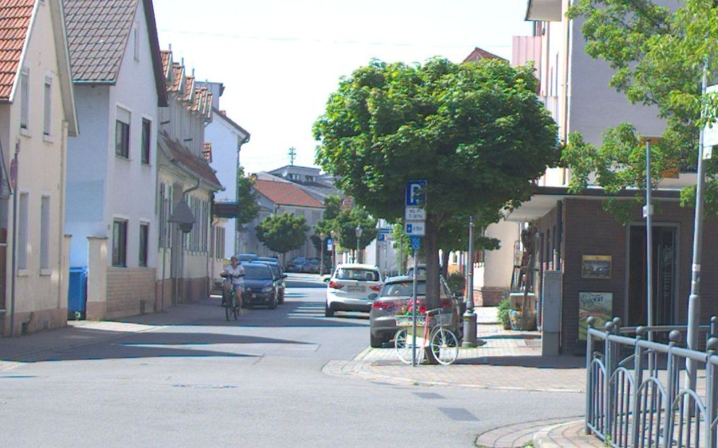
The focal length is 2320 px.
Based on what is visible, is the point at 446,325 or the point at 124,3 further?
the point at 124,3

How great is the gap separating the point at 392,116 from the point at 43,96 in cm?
1118

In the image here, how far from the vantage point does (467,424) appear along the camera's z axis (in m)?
22.8

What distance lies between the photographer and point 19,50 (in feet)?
151

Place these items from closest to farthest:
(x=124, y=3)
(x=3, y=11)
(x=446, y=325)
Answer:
(x=446, y=325), (x=3, y=11), (x=124, y=3)

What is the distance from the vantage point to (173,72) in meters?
64.7

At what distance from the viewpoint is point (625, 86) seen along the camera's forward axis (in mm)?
40301

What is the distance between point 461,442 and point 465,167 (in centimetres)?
1687

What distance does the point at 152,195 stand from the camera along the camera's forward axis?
61.4 m

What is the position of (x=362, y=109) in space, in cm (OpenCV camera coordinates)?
(5, -190, 3878)

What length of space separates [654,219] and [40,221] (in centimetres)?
1357

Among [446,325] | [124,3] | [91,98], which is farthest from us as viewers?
[124,3]

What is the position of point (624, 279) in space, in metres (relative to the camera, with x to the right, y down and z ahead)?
(4.62, 0.95, 40.20)

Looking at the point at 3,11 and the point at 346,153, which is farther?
the point at 3,11

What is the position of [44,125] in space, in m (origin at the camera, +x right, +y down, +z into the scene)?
(-6.34, -1.96, 47.14)

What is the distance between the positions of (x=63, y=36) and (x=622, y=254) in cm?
1410

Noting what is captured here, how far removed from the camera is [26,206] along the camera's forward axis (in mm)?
45083

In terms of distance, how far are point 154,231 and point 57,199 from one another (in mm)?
13663

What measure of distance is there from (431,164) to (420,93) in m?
1.14

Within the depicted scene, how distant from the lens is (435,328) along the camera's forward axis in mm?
38673

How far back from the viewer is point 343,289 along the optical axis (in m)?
68.0

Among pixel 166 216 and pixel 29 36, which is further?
pixel 166 216

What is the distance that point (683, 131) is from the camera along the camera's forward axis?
40249mm
